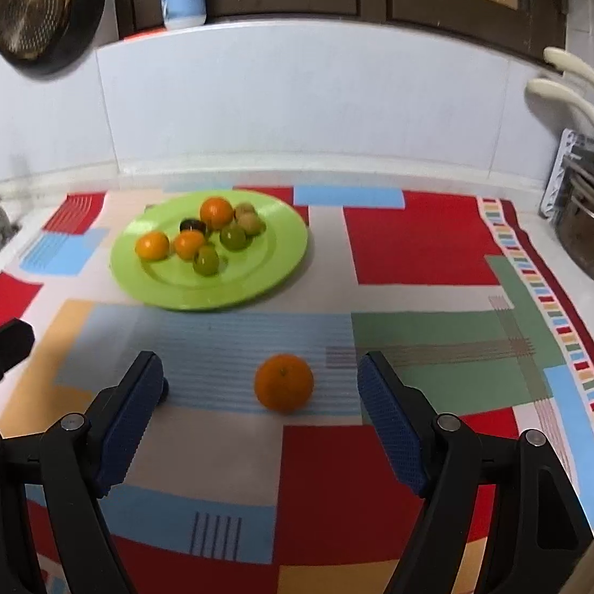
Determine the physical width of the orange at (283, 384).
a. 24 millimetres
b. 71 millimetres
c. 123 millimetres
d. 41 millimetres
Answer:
d
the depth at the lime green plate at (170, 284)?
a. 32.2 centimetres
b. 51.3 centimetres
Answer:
a
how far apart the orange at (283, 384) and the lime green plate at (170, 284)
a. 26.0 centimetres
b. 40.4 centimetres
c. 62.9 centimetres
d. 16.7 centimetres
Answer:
d
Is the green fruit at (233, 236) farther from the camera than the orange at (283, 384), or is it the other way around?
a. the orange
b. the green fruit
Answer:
b
